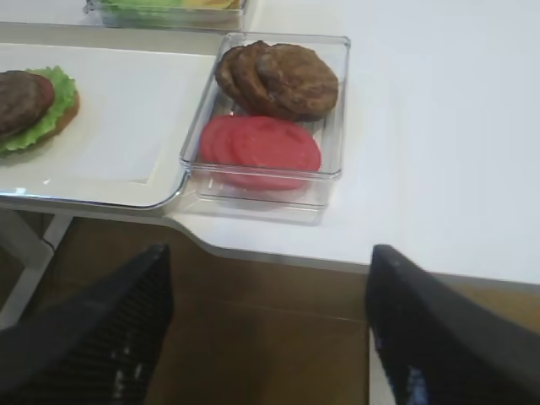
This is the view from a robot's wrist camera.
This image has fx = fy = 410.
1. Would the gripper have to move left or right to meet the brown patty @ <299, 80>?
right
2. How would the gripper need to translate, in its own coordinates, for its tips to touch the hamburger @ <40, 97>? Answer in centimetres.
Travel 22.1 cm to the left, 0.4 cm up and 30.1 cm forward.
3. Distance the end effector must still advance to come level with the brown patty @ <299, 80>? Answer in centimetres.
30.0 cm forward.
